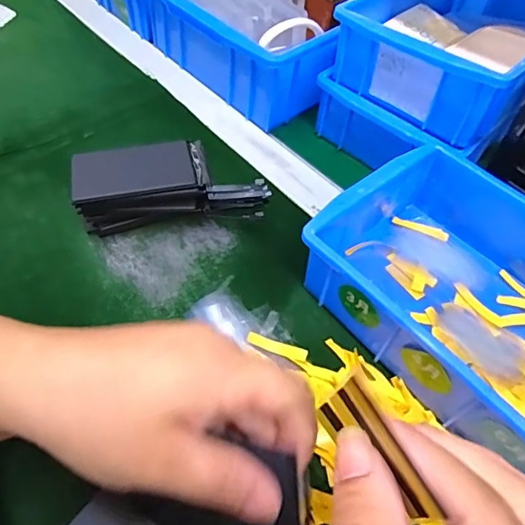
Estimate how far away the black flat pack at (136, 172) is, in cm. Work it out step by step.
Edges: (71, 180), (195, 163)
True span ≈ 8.6 cm
Apparent span = √((195 − 71)² + (180 − 163)²) = 125 px
Focal length ≈ 460 px
Depth = focal length × true span ÷ apparent span = 460 × 8.6 ÷ 125 = 31.6 cm
